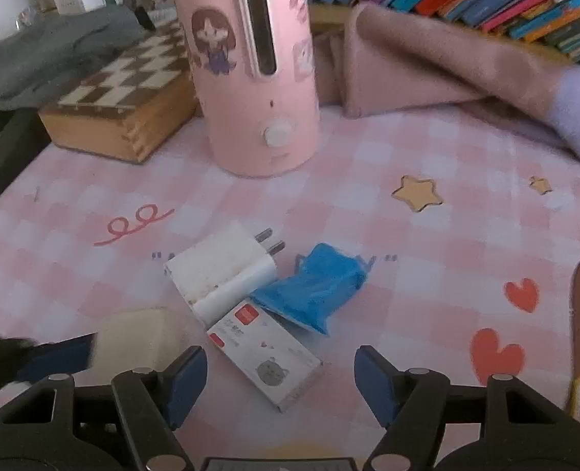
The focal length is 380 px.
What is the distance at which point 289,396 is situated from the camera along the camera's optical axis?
0.17m

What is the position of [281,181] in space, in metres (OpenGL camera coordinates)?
(-0.006, 0.039, -0.274)

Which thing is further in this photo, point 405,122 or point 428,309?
point 405,122

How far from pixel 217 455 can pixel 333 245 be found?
139 millimetres

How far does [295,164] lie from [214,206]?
0.07 metres

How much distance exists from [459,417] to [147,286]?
199mm

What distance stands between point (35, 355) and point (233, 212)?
0.16 meters

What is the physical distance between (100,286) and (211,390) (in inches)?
4.28

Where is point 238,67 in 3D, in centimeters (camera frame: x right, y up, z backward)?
(-3.0, 10.0, -20.9)

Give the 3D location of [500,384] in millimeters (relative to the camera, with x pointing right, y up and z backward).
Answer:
(52, -35, -78)

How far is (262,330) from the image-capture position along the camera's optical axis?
0.18m

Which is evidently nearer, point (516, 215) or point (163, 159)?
point (516, 215)

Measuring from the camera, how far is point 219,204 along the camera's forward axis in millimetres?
266

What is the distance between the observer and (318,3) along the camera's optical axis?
1.391 feet

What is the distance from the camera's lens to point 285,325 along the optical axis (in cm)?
20.2

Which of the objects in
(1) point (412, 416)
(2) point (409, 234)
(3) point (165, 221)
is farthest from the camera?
(3) point (165, 221)

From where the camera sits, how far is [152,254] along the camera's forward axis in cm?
24.3

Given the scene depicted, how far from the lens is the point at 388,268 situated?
22.0cm

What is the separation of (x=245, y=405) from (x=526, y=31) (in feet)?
1.55

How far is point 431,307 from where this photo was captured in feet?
0.66

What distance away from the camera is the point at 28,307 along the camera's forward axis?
0.23m

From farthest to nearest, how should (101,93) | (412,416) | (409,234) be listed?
(101,93) → (409,234) → (412,416)

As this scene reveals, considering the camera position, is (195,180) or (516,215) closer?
(516,215)
